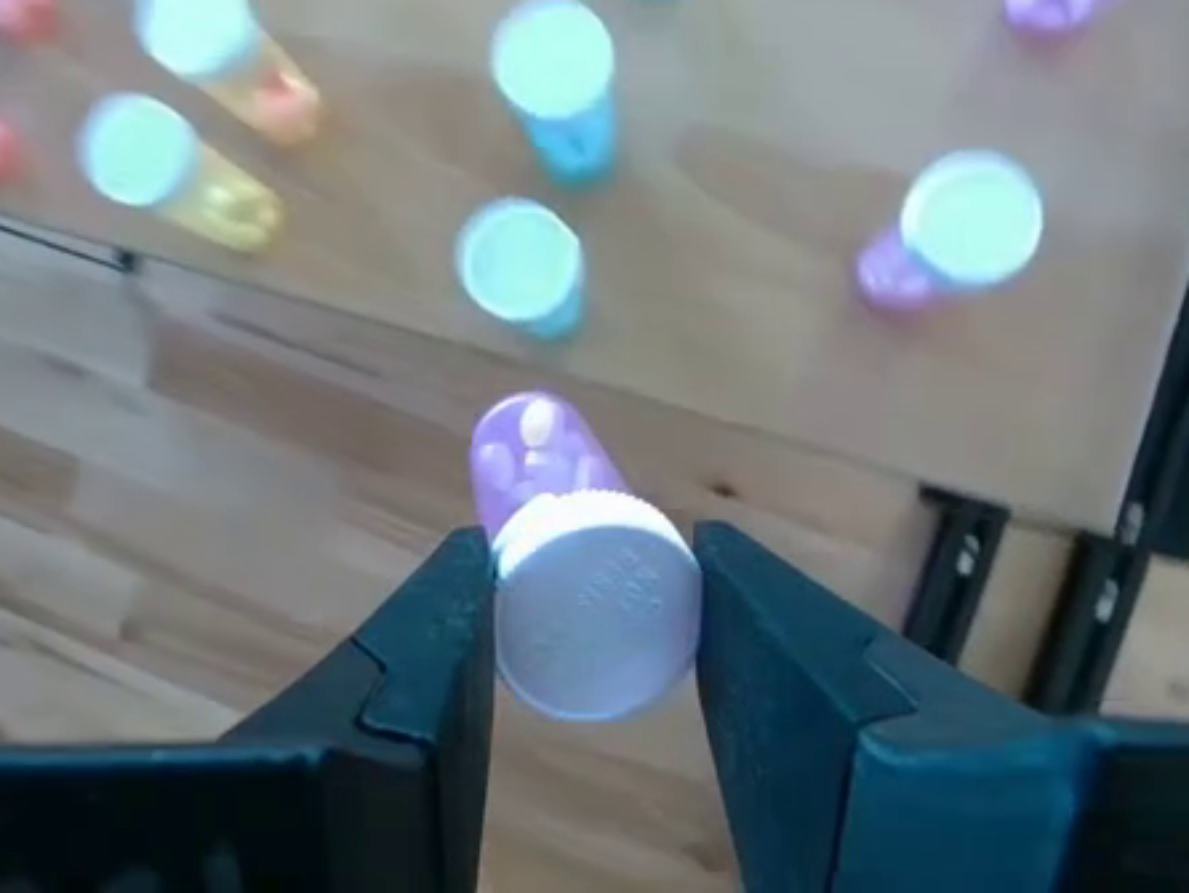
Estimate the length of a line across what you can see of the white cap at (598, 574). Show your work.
True size ~ 2.7 cm
Edge pixels: (598, 491), (598, 718)
Size in pixels = 718 - 491 = 227 px
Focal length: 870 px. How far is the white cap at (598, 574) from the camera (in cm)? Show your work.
Distance = focal length * true size / size in pixels = 870 * 2.7 / 227 = 10.3 cm
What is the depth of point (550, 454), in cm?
12.7
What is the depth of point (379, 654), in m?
0.071
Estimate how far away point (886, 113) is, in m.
0.244
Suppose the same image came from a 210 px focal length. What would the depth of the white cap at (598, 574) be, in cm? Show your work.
Distance = focal length * true size / size in pixels = 210 * 2.7 / 227 = 2.5 cm
